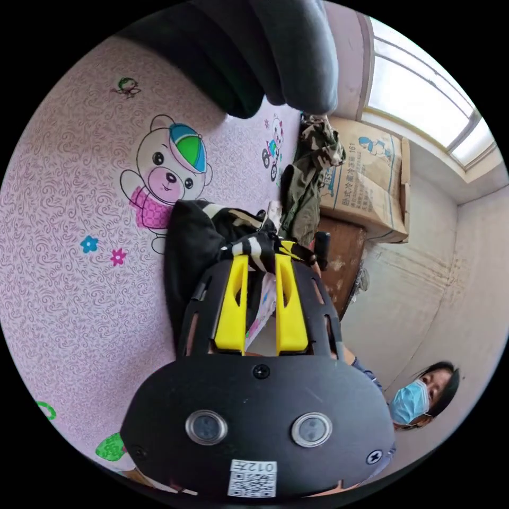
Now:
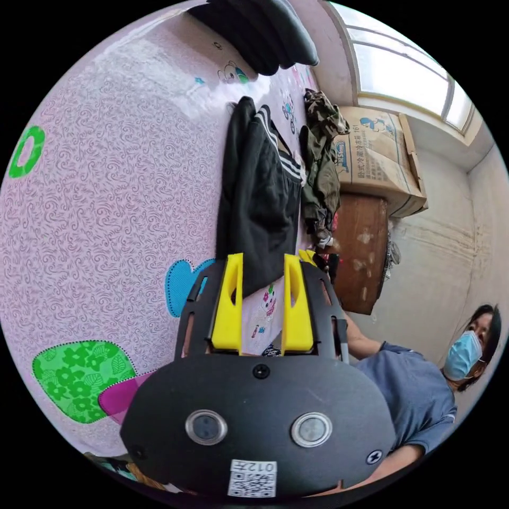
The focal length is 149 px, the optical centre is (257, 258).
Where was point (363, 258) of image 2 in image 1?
[331, 284]
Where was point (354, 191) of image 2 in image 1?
[335, 216]
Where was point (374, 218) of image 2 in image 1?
[349, 247]
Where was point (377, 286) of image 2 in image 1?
[340, 311]
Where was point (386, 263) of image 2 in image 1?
[353, 291]
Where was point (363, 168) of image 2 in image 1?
[350, 195]
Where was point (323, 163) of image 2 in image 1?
[305, 200]
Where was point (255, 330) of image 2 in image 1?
hidden
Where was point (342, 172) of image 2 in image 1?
[327, 195]
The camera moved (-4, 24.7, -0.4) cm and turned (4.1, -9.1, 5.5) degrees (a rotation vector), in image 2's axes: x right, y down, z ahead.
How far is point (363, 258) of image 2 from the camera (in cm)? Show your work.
Same point in image 1: (331, 284)
Lens distortion: too large to triangulate
Depth by eye ≈ 112.7 cm
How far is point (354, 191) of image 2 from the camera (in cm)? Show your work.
Same point in image 1: (335, 216)
Lens distortion: too large to triangulate
Depth by eye ≈ 109.8 cm
